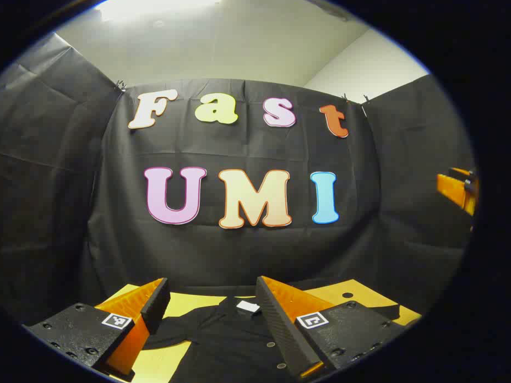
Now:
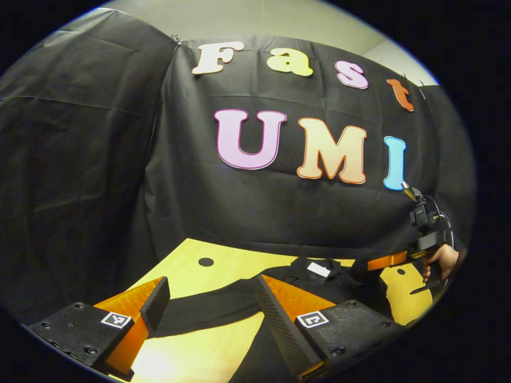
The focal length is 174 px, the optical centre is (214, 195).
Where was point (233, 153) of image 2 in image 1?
[161, 210]
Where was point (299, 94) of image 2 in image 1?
[222, 145]
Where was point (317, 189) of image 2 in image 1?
[242, 236]
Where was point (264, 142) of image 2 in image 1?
[187, 198]
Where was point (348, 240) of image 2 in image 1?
[285, 275]
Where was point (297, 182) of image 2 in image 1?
[221, 232]
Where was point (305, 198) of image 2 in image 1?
[231, 245]
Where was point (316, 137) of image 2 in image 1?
[236, 188]
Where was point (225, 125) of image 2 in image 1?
[153, 183]
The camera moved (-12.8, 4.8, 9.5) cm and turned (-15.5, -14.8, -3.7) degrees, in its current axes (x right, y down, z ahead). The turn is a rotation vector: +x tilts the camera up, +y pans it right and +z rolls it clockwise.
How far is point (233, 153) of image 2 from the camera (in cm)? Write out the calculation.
Same point in image 1: (161, 210)
Lens distortion: too large to triangulate
Estimated depth ≈ 74.7 cm
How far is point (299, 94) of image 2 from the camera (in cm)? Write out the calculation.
Same point in image 1: (222, 145)
Lens distortion: too large to triangulate
Estimated depth ≈ 60.9 cm
